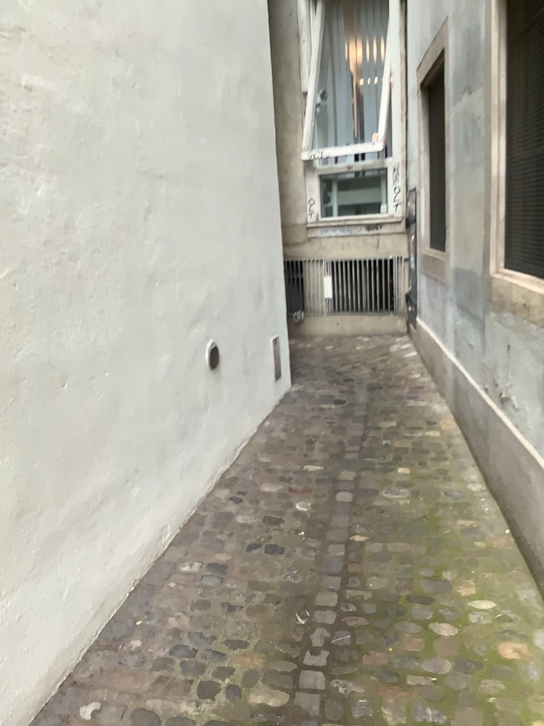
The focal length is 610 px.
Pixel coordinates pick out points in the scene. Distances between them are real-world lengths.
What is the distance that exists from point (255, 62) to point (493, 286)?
93.0 inches

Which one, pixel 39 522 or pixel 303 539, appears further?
pixel 303 539

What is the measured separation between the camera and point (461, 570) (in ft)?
8.00

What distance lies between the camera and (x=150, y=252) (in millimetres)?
2629

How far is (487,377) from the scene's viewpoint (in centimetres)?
297

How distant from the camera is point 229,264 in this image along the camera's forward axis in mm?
3539

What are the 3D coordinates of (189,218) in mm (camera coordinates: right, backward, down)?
(-400, -3008, -674)

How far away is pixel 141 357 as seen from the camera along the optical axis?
257cm

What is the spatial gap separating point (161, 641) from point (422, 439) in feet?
6.53

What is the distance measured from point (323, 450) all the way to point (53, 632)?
6.24ft

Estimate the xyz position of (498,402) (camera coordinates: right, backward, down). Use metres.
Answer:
(1.04, -2.78, 0.22)

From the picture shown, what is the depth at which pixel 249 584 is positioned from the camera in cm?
245

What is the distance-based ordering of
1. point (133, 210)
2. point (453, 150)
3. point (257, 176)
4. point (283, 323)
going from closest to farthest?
point (133, 210) < point (453, 150) < point (257, 176) < point (283, 323)

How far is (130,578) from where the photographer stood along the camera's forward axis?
97.2 inches

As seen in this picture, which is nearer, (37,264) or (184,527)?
(37,264)

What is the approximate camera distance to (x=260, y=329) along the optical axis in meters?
4.11

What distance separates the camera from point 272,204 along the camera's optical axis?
173 inches

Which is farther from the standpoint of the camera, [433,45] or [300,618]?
[433,45]

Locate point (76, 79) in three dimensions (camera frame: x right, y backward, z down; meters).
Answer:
(-0.68, -2.13, -0.96)

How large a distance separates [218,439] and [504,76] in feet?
7.30

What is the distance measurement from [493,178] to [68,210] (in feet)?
6.13

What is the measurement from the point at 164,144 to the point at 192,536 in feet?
5.86

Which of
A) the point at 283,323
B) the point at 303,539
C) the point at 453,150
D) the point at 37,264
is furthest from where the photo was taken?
the point at 283,323
